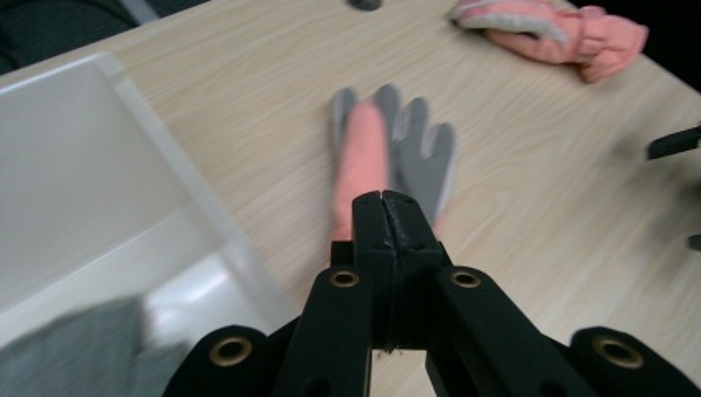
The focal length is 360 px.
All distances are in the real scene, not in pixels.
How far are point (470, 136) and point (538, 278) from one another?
0.147 meters

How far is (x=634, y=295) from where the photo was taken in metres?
0.303

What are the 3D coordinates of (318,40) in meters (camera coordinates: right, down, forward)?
(-0.033, -0.171, 0.388)

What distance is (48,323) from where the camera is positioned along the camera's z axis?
0.763ft

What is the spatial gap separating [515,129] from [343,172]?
21.1cm

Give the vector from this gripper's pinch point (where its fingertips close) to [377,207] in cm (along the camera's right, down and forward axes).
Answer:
(-0.2, -0.4, -0.9)

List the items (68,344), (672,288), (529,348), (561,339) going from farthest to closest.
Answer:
(672,288) > (561,339) > (68,344) > (529,348)

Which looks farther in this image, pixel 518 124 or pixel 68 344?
pixel 518 124

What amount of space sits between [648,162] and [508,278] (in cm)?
22.8

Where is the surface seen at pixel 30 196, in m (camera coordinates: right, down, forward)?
(-0.179, -0.001, 0.200)

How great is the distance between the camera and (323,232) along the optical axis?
291 mm

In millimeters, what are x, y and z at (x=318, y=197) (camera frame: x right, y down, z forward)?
(-26, 0, 304)

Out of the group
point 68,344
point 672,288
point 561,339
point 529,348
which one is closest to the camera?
point 529,348

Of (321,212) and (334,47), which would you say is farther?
(334,47)

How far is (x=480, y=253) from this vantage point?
30.0 cm

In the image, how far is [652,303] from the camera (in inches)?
11.87

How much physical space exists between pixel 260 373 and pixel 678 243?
42.8 centimetres

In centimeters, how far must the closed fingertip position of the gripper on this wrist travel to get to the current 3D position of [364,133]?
17.2

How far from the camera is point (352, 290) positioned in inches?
2.68

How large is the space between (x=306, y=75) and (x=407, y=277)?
0.323m

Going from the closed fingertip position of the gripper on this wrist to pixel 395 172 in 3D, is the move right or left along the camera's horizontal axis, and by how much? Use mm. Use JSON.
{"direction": "right", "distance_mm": 26}

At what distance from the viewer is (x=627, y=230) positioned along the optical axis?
0.332 metres

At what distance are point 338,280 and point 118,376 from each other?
229mm

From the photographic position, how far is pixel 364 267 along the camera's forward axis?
0.262ft

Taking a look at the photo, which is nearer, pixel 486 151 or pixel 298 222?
pixel 298 222

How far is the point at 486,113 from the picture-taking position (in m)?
0.375

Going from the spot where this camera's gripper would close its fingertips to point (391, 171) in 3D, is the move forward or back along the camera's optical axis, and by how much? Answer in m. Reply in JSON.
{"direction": "forward", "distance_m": 0.166}
